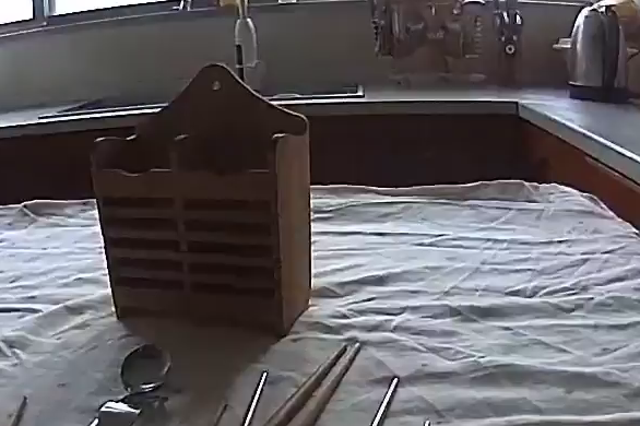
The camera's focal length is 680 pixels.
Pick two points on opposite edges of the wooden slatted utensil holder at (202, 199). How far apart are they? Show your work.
Actual size ≈ 19.3 cm
Edge pixels: (198, 72), (203, 322)
Apparent size = √((203 - 198)² + (322 - 72)²) = 250 px
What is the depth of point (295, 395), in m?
0.389
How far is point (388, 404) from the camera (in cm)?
37.7
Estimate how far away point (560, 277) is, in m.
0.538
